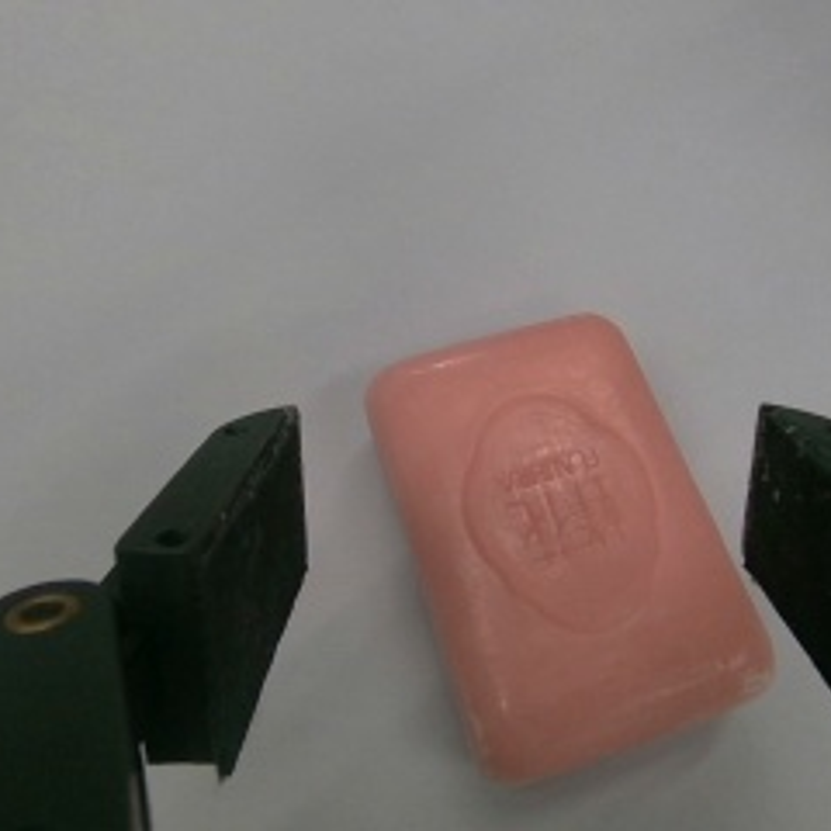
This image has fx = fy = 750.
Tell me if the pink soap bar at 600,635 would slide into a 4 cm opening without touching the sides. Nope.
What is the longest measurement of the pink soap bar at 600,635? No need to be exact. 8 cm.
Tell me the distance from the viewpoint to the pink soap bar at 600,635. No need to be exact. 12 cm.
